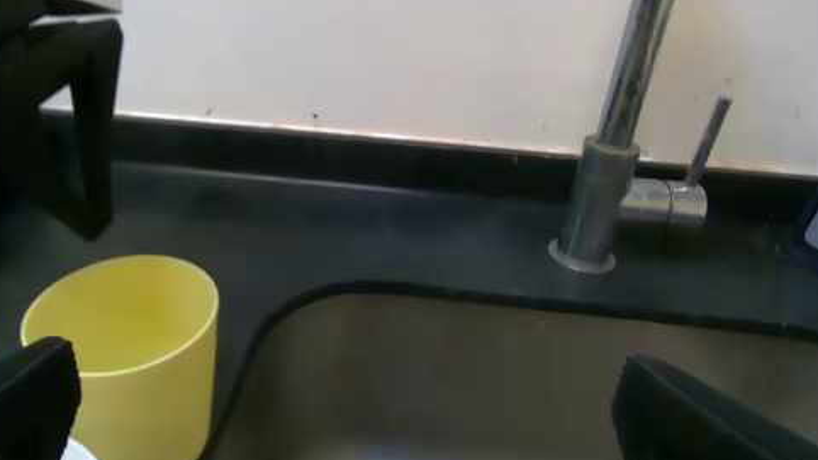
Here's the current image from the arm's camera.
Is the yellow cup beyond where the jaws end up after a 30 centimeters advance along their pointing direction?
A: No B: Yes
A
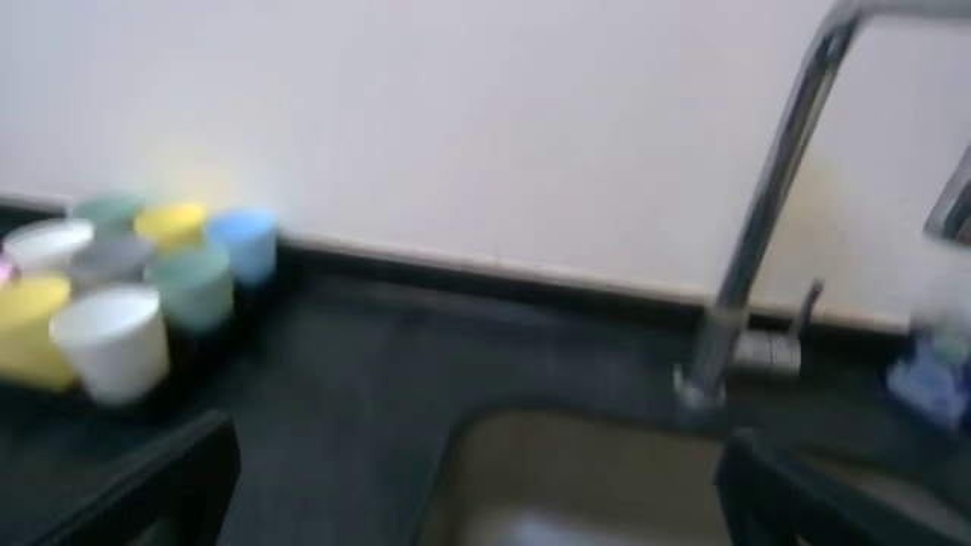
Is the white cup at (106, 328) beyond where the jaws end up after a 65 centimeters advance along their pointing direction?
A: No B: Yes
A
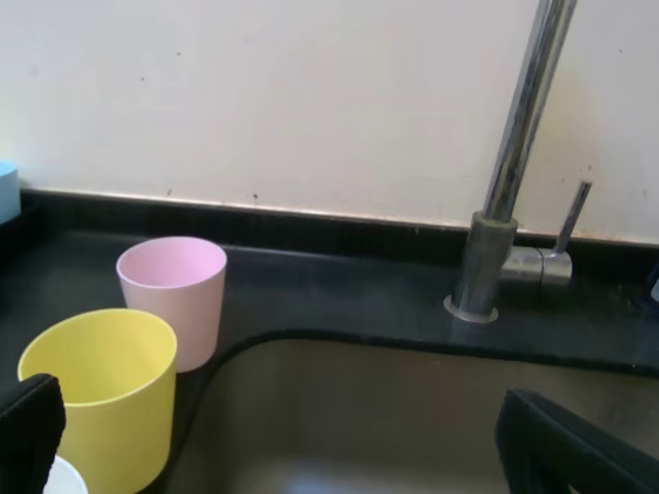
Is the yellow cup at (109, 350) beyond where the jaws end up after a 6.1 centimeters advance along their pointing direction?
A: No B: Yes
B
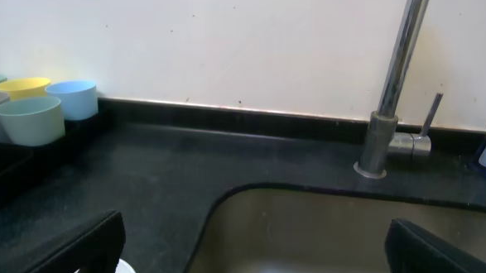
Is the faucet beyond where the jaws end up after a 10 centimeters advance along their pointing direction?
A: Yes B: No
A
